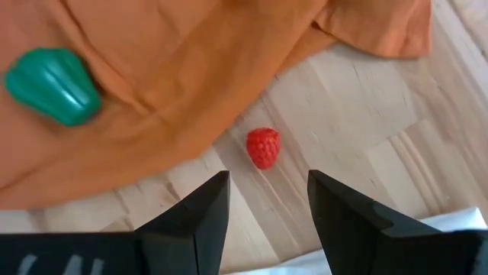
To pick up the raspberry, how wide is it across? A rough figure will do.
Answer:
2 centimetres.
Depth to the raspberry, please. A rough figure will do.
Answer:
16 centimetres.
